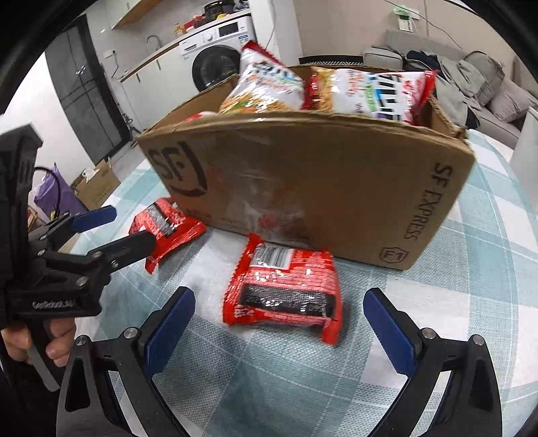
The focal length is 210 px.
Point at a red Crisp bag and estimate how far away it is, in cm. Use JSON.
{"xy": [286, 285], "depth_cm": 10.9}
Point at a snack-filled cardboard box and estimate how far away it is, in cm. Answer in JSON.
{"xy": [365, 188], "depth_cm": 8.2}
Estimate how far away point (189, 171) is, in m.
0.121
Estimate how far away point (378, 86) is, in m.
0.083
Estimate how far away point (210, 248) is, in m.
0.170
